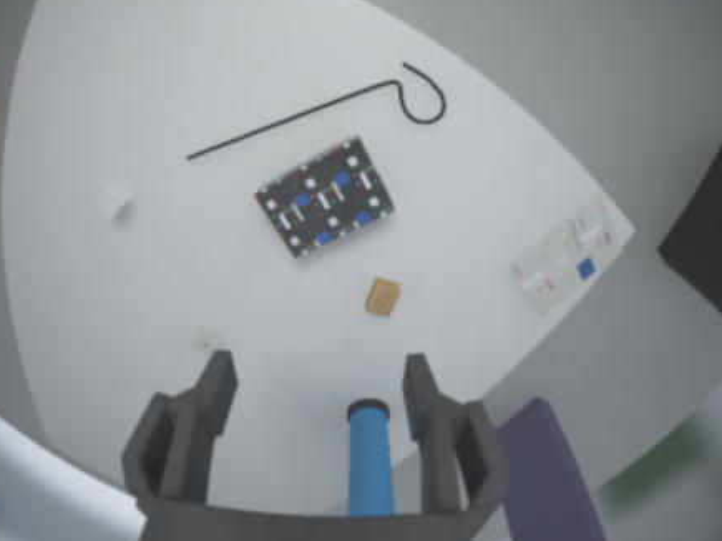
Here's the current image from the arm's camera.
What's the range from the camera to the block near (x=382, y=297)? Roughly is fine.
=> Approx. 50 cm
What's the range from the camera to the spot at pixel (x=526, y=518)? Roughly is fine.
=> Approx. 139 cm
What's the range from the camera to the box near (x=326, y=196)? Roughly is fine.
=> Approx. 40 cm
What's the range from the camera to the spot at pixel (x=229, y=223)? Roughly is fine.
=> Approx. 46 cm
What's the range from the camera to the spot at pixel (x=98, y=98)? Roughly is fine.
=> Approx. 35 cm
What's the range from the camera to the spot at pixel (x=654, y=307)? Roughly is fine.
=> Approx. 154 cm
